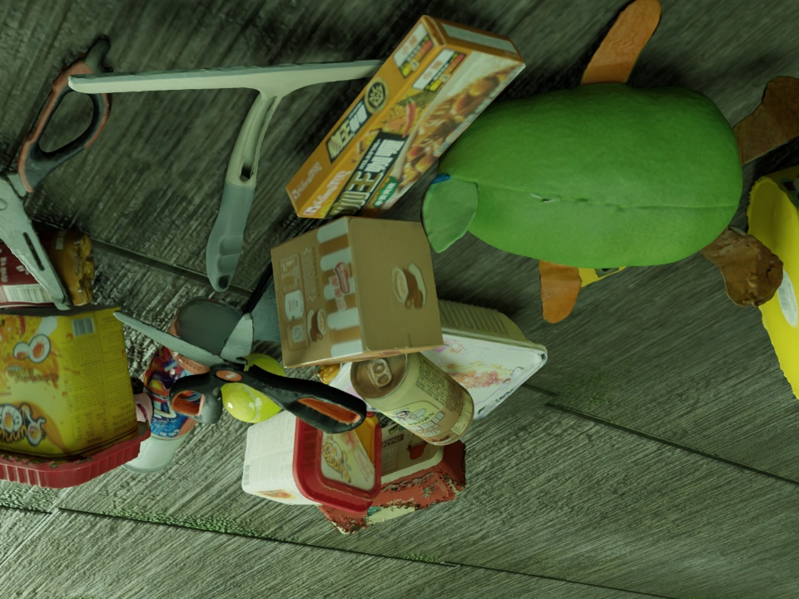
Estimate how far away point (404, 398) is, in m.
0.607
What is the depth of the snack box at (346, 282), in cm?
55.4
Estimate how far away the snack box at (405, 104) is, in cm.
47.4
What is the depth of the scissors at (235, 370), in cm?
56.3
